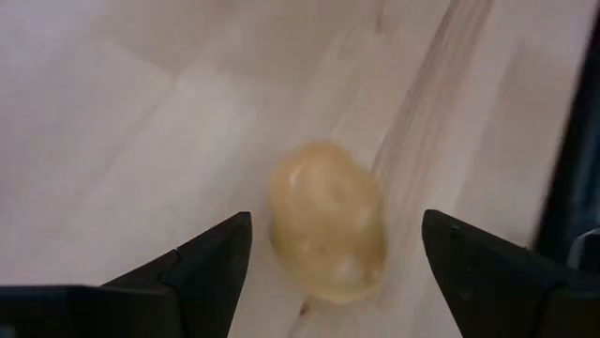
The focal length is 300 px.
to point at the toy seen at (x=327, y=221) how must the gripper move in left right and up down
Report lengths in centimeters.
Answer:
left: 0.2, up: 0.6
